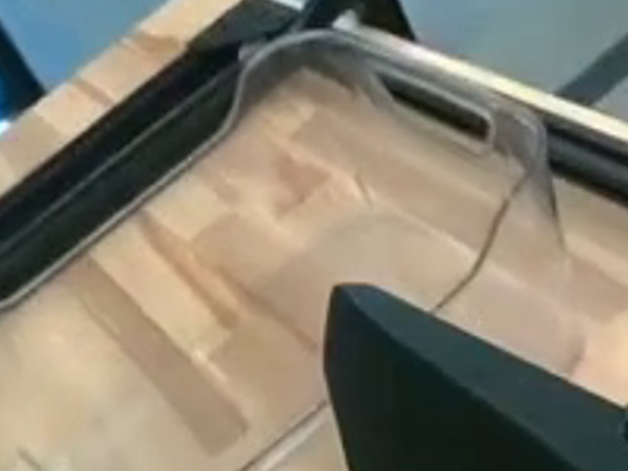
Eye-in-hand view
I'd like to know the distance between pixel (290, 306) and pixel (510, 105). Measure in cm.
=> ~14.4 centimetres
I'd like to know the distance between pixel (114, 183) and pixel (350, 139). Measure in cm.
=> ~14.9 centimetres
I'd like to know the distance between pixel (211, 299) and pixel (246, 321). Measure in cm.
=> ~3.0 centimetres
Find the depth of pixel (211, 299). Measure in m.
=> ~0.550 metres
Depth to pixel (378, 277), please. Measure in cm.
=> ~51.9 centimetres
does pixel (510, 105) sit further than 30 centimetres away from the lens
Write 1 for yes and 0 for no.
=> 1
